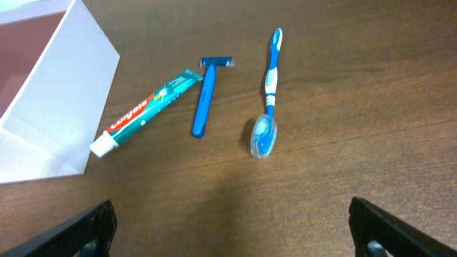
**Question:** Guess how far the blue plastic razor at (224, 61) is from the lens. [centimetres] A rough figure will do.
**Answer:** The depth is 29cm.

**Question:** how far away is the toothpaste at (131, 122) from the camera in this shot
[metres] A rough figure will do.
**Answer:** Close to 0.25m.

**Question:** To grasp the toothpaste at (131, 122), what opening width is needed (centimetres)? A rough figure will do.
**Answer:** Best guess: 2cm.

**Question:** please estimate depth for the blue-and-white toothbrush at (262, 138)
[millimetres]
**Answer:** I'd estimate 207mm.

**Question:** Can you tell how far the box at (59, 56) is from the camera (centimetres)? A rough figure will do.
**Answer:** That's 23cm.

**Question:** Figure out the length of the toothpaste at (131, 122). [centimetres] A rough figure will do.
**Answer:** Roughly 14cm at its longest.

